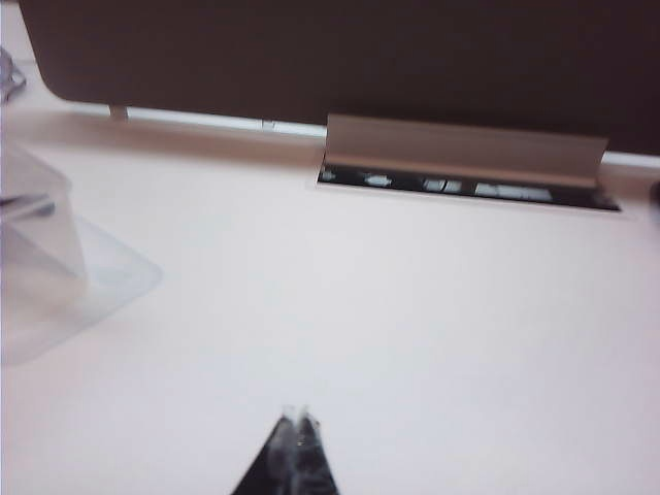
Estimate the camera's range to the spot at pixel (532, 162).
64.2 cm.
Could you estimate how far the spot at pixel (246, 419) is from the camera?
31.2 cm.
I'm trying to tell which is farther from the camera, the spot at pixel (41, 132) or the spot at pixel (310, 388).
The spot at pixel (41, 132).
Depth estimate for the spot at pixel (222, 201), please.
54.1 cm.
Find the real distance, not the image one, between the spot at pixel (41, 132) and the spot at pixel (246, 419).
56.4 cm.
